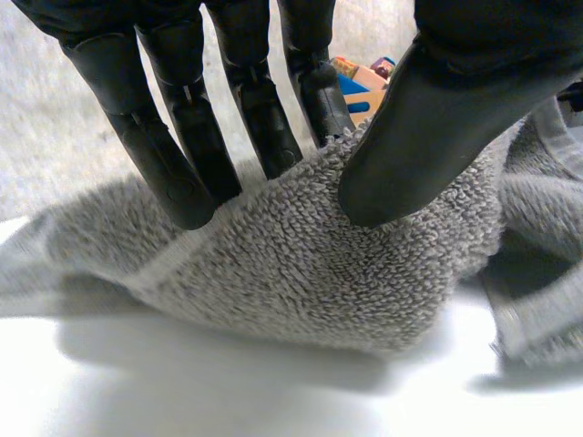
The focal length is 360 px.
Give me the range from the camera to the surface at [87, 138]. Use cm. Reply in plain English.
Relative to the camera, the surface at [87, 138] sits at a depth of 61.6cm.
How far is the surface at [4, 108] from where the picture was taken (cm)? Reply in plain English.
Seen from the camera, the surface at [4, 108] lies at a depth of 51.4cm.
The surface at [24, 122] or the surface at [369, 91]: which one is nearer the camera? Reply in plain English.
In the comparison between the surface at [24, 122] and the surface at [369, 91], the closer to the camera is the surface at [24, 122].
